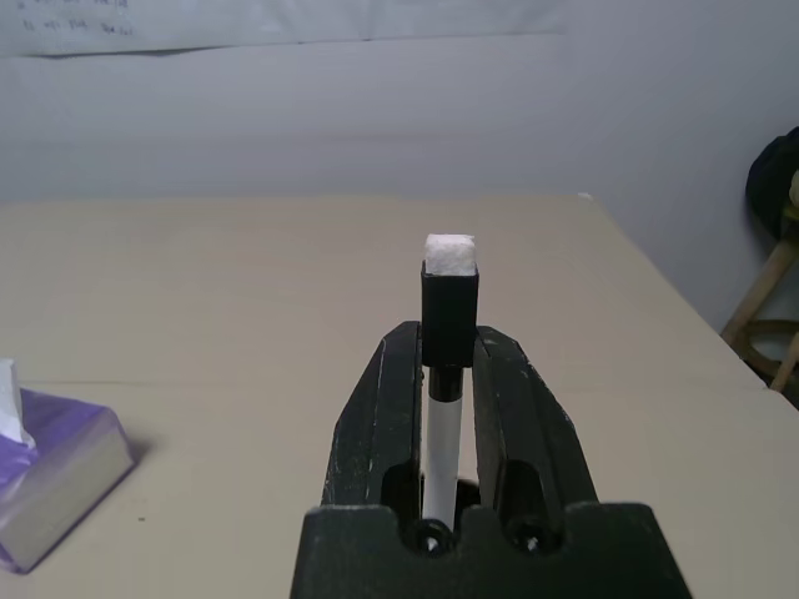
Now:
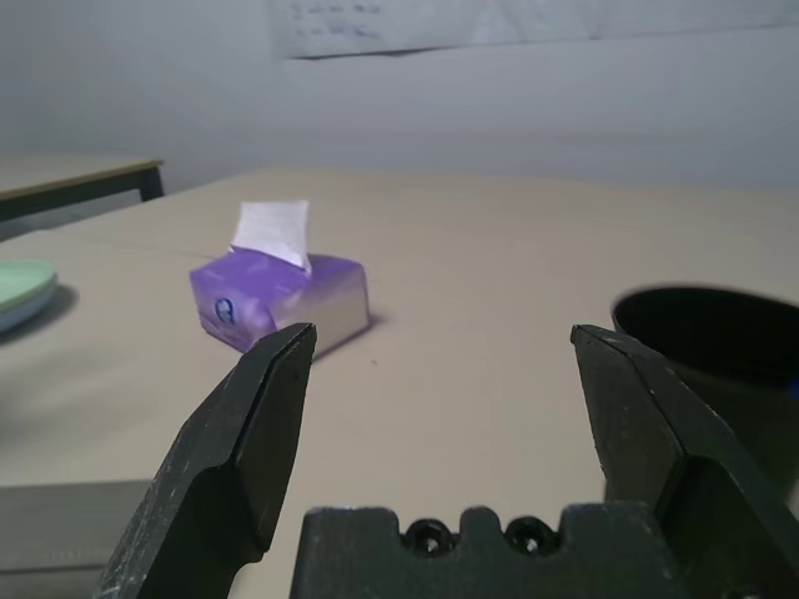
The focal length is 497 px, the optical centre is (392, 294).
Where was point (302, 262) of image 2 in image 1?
[21, 435]
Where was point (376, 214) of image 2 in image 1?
[152, 268]
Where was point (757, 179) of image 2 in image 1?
[522, 166]
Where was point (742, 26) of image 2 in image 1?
[490, 33]
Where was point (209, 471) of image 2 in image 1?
on the gripper
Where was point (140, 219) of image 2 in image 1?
out of view
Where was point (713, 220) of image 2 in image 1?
[483, 234]
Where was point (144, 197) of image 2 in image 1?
out of view
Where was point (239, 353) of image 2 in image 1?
out of view
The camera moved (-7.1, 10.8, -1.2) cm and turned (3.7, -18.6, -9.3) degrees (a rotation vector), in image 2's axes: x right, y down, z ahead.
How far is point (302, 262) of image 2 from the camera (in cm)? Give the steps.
Match in image 1: (21, 435)
Lens distortion: small
Corrected for the turn = (21, 435) rotated by (-3.7, 18.6, 9.3) degrees = (209, 403)
Shift in y = 403 - 262 = 141 px
Pixels from centre = 403 - 294 = 109 px
Depth = (focal length * move down - pixels from centre * move ahead) / shift = (497 * 10.8 - 109 * (-1.2)) / 141 = (5367.6 - (-130.8)) / 141 = 5498.4 / 141 = 39.0 cm
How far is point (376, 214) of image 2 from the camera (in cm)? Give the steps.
Match in image 1: (152, 268)
Lens distortion: small
Corrected for the turn = (152, 268) rotated by (-3.7, 18.6, 9.3) degrees = (333, 279)
Shift in y = 279 - 214 = 65 px
Pixels from centre = 279 - 294 = -15 px
Depth = (focal length * move down - pixels from centre * move ahead) / shift = (497 * 10.8 - (-15) * (-1.2)) / 65 = (5367.6 - 18) / 65 = 5349.6 / 65 = 82.3 cm
